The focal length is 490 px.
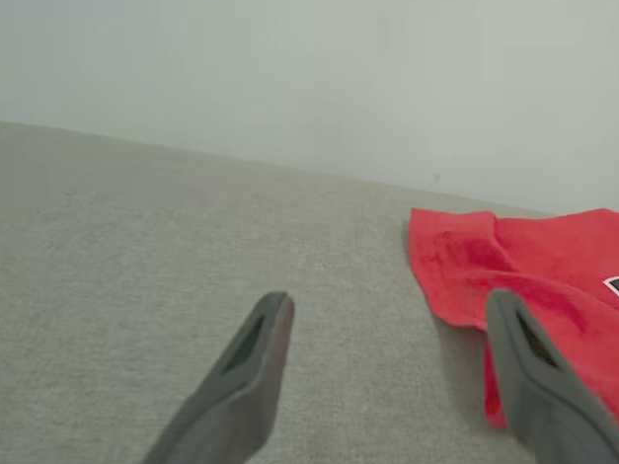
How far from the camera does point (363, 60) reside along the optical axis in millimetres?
602

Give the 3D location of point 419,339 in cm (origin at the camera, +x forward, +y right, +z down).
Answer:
(23.4, 5.4, 5.3)

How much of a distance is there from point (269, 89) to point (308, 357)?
18.46 inches

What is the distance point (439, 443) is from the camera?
18.8cm

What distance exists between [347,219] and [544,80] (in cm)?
45.4

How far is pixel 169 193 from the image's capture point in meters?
0.326

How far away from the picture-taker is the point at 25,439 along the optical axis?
0.174m

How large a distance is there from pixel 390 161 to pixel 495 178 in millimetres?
165

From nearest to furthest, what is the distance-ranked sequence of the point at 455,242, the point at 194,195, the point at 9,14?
the point at 455,242 → the point at 194,195 → the point at 9,14

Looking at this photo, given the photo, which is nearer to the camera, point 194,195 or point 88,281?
point 88,281

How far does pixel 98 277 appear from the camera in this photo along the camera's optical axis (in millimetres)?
245

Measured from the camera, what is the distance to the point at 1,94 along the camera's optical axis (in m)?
0.616

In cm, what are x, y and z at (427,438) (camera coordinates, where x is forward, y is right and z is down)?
(19.0, 4.7, 8.3)

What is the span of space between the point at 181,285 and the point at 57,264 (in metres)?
0.060

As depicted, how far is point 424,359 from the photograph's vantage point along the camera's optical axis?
223mm

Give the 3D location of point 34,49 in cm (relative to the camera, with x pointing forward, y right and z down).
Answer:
(59.0, -30.9, -20.6)

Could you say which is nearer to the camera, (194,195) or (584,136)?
(194,195)

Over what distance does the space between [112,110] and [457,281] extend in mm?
514

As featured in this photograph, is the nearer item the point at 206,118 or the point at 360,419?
the point at 360,419

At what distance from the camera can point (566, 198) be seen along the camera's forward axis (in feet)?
2.389

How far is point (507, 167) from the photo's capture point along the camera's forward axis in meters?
0.693

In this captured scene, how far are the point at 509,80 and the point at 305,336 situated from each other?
1.756 feet

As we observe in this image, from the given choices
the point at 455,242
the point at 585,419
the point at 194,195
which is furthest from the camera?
the point at 194,195
